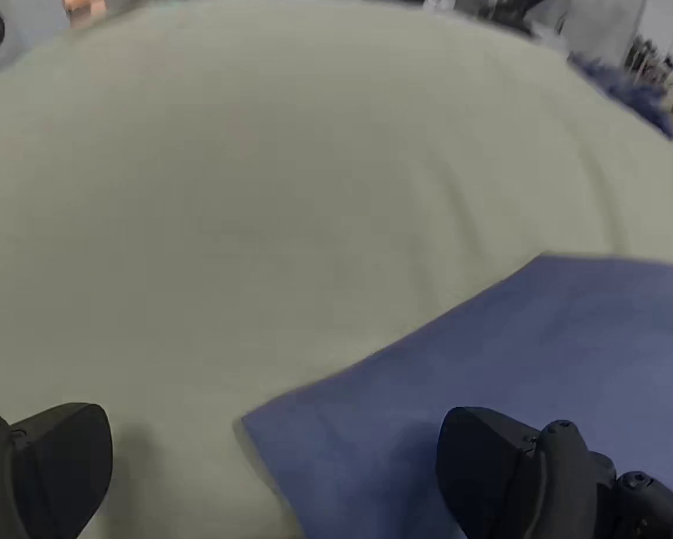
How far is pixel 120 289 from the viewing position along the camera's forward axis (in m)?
0.12

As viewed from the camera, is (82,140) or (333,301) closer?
(333,301)

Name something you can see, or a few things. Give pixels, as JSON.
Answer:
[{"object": "shirt", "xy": [566, 381]}]

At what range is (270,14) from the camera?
407 millimetres

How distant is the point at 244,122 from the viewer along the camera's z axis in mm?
205

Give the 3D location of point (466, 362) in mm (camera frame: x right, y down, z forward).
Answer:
(51, 36, 121)

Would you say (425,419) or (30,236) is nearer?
(425,419)

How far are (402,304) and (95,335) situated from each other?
12.6 cm

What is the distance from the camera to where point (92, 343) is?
105 millimetres

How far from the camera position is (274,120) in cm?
20.8

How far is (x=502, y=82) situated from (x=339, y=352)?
37.0 centimetres

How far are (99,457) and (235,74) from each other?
0.30m

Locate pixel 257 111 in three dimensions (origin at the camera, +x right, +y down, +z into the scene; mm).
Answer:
(-54, -114, 216)

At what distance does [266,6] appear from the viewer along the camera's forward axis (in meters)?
0.45

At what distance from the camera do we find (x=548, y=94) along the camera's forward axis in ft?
1.10

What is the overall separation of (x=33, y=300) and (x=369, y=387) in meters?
0.15

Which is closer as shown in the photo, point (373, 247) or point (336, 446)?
point (336, 446)

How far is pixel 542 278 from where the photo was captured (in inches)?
5.98
